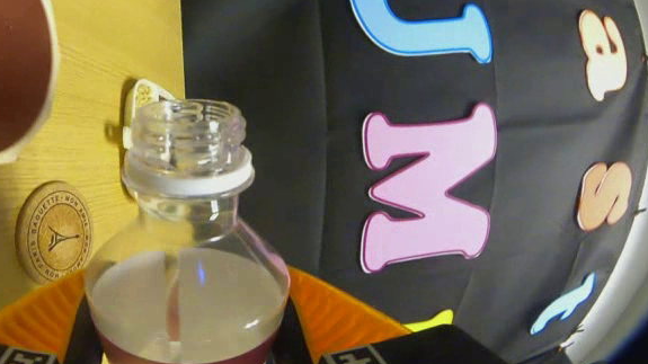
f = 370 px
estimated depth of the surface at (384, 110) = 26 inches
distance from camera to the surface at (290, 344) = 4 inches
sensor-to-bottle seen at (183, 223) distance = 4 inches
